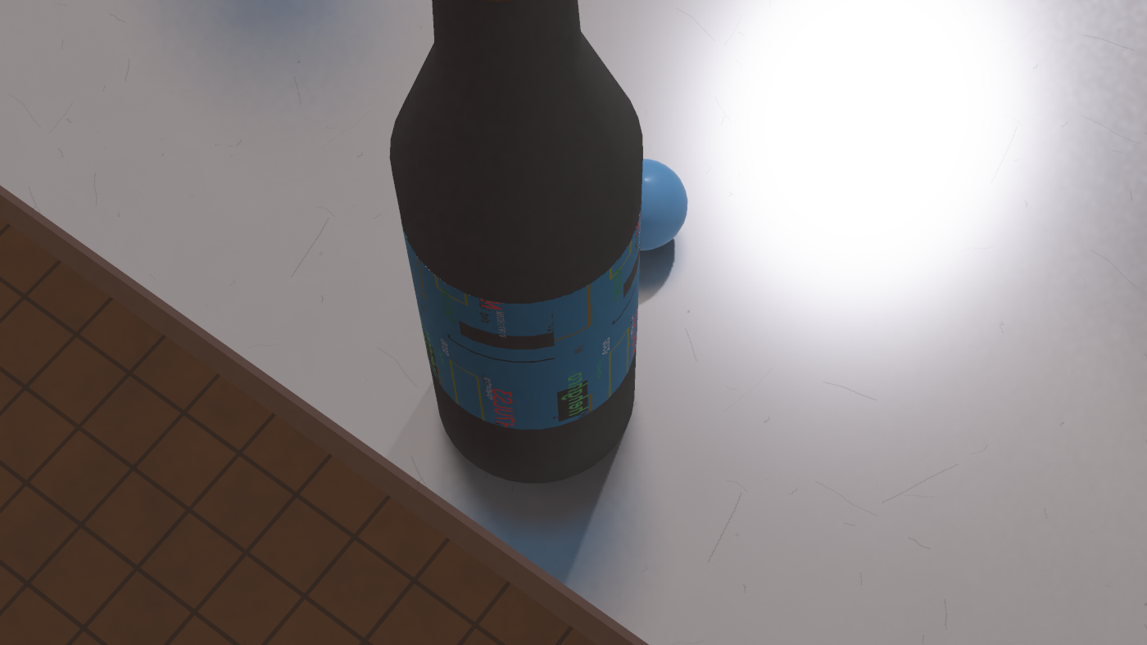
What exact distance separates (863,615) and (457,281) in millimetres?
168

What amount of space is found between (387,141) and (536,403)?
0.143m

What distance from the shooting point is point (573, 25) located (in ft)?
1.248

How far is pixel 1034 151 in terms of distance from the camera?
590 millimetres

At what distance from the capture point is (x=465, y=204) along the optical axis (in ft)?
1.344

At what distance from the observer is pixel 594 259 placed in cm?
43.1

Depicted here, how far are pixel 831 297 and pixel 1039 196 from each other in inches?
3.06

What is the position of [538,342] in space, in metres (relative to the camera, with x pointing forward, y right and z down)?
(0.457, -0.009, 0.005)

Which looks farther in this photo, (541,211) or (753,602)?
(753,602)

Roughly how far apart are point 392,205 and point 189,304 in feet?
0.233

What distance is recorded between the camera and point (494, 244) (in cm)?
41.5

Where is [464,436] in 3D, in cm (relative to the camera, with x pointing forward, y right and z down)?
(52.9, -3.2, 3.3)

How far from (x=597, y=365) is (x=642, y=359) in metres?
0.076

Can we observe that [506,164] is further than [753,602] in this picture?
No

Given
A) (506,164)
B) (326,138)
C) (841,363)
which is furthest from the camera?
(326,138)

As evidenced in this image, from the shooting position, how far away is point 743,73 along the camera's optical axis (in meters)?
0.606

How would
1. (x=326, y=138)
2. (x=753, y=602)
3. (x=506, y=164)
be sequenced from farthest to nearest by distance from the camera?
1. (x=326, y=138)
2. (x=753, y=602)
3. (x=506, y=164)

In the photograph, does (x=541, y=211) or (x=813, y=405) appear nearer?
(x=541, y=211)

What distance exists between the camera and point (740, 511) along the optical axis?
53.5cm

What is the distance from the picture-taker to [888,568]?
52.7 centimetres

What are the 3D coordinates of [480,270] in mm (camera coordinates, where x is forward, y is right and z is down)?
(426, -22, -12)

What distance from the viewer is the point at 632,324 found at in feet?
1.612

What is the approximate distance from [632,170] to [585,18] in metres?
0.205
